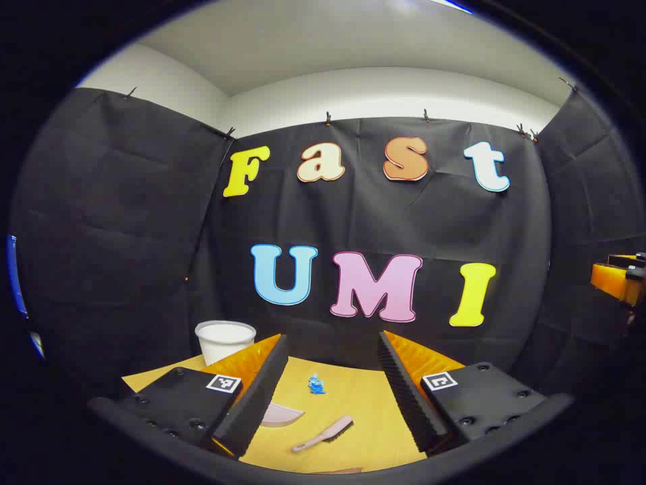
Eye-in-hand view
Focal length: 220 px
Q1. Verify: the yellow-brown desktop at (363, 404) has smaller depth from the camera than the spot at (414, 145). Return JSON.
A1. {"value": true}

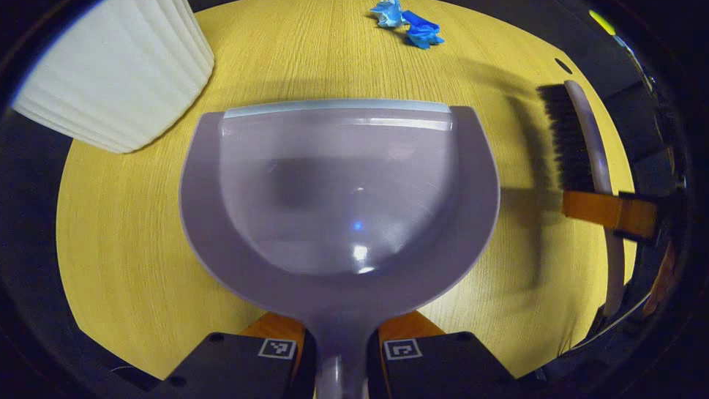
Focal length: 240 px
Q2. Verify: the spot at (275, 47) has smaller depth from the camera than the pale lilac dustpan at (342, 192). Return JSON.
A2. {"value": false}

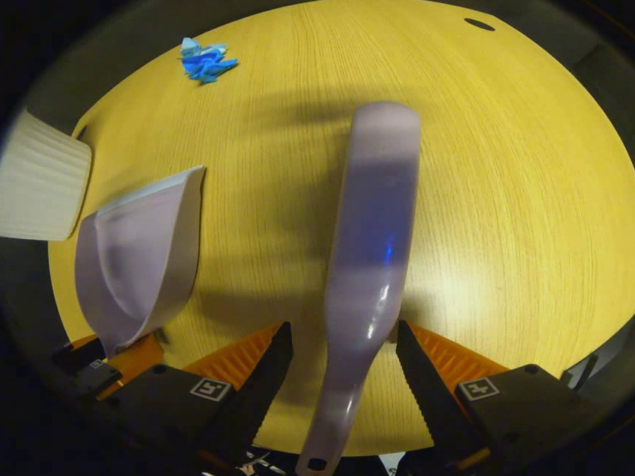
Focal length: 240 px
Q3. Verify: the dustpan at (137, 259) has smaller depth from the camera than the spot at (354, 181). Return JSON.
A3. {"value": false}

